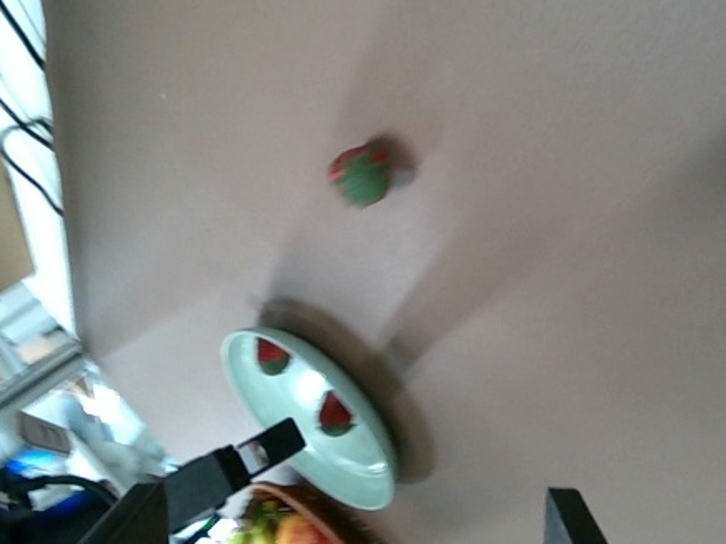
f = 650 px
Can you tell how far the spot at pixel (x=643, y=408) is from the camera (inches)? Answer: Depth: 12.1 in.
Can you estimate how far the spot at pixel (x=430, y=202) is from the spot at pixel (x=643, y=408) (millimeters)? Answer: Best guess: 148 mm.
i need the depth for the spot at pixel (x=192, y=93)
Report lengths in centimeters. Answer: About 43.0 cm from the camera.
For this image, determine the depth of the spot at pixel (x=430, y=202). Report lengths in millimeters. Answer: 332 mm, roughly.
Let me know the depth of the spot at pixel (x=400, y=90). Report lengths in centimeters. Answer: Looks like 30.4 cm.
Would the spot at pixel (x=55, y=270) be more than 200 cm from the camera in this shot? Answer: no
